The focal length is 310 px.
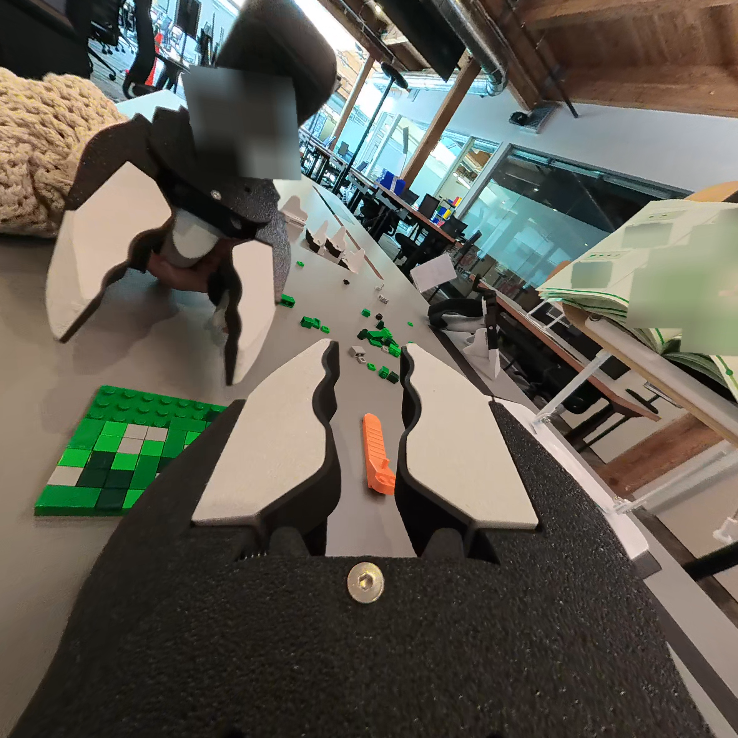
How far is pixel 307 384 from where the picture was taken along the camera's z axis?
0.325ft

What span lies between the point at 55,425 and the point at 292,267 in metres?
0.33

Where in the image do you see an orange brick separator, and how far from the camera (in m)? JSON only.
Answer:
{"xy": [375, 455], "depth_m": 0.220}

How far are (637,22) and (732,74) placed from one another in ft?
3.39

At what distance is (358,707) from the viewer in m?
0.04

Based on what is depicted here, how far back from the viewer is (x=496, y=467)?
7.3 cm

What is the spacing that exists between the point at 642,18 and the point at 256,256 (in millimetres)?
5242

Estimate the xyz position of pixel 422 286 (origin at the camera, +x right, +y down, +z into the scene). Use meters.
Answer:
(0.599, -0.921, 3.460)

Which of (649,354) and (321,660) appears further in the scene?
(649,354)

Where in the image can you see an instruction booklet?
[639, 259]

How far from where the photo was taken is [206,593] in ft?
0.16

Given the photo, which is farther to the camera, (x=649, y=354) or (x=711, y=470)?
(x=711, y=470)

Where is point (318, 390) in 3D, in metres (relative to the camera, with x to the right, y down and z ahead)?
(-0.016, 0.007, 0.097)

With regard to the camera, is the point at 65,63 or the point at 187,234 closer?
the point at 187,234

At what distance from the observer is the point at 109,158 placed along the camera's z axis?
5.75 inches

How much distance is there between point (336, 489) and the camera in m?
0.08

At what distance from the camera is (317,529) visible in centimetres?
16.1

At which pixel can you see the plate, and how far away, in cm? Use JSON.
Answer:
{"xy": [120, 451], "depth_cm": 13.2}

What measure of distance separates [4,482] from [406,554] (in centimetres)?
18.0

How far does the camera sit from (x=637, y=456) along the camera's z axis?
1927mm
